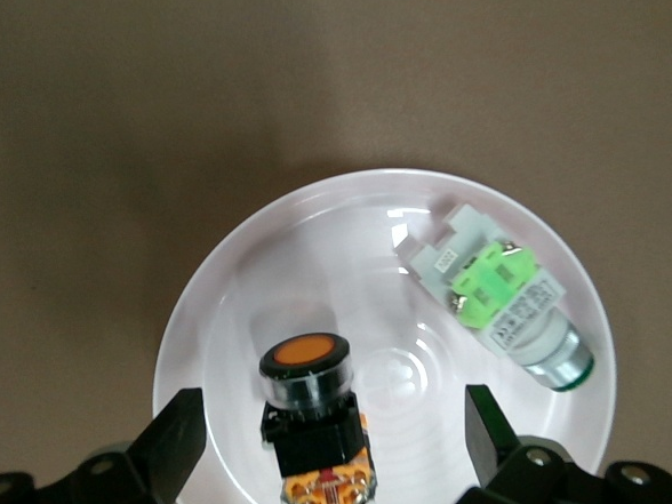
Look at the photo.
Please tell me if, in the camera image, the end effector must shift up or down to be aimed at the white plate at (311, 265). up
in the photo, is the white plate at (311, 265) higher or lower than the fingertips higher
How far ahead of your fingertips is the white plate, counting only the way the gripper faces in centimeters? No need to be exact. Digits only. 2
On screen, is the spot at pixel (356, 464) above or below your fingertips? below
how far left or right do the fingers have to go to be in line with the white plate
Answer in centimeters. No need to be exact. left: 1
